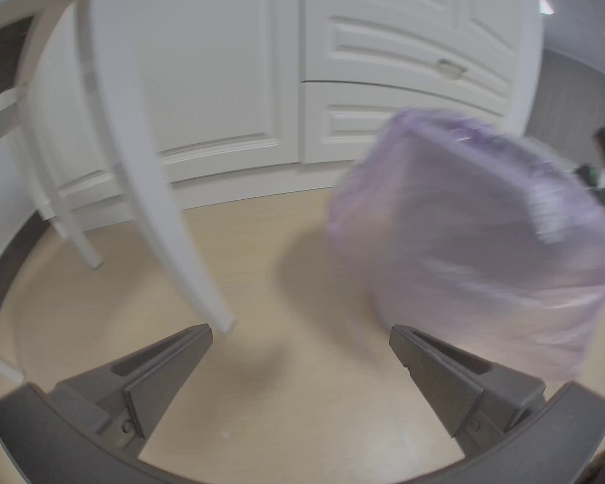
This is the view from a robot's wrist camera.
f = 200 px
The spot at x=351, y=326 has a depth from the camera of 259 mm.
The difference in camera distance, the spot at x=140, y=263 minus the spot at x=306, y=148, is -90 mm.
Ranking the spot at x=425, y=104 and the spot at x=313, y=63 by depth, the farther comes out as the spot at x=425, y=104.
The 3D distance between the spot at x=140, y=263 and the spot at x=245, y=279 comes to 236 mm.
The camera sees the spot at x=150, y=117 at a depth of 283 mm.
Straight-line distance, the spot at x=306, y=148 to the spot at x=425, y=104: 344 mm.
